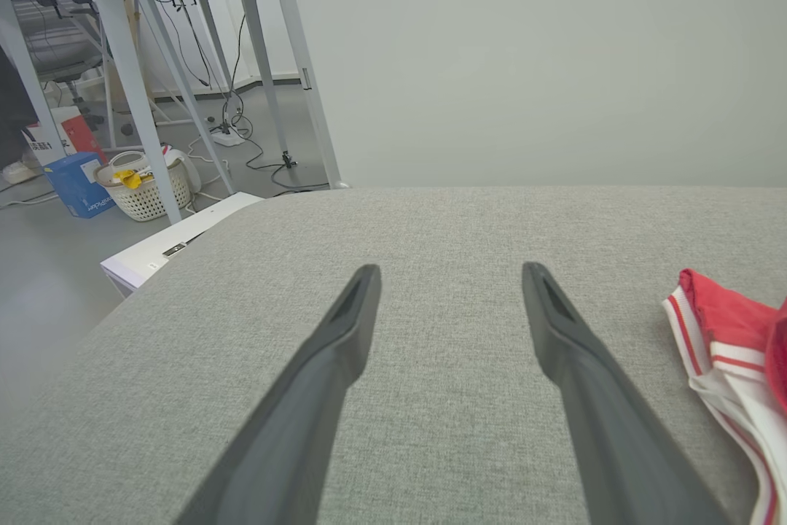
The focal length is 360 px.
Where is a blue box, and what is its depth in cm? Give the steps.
Position in the image: (86, 199)
Endpoints: (68, 156), (92, 216)
Apparent span = sqrt((92 - 68)**2 + (216 - 156)**2) = 65 px
Actual span ~ 21.1 cm
Distance = focal length * actual span / apparent span = 360 * 21.1 / 65 = 116.9 cm
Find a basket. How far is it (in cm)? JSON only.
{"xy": [138, 201], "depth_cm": 109.6}
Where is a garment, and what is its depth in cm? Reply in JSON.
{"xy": [721, 323], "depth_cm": 17.5}
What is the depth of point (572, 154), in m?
0.542
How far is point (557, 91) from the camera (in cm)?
49.1
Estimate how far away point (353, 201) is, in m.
0.388
